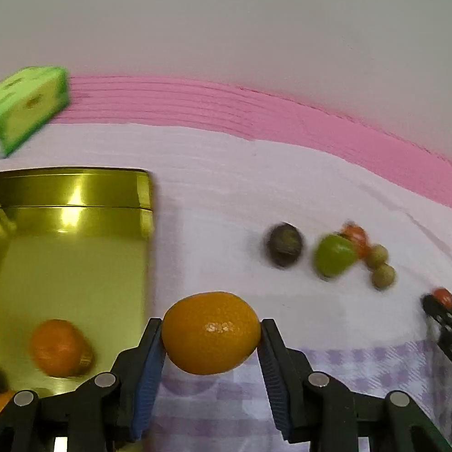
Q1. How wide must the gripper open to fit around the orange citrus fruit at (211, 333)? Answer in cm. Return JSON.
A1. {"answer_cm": 3.9}

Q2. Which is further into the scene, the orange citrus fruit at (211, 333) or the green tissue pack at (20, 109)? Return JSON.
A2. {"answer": "green tissue pack"}

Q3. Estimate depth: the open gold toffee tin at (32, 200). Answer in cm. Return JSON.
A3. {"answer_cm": 21.2}

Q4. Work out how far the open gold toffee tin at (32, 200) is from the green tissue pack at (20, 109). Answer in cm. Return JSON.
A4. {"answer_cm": 13.6}

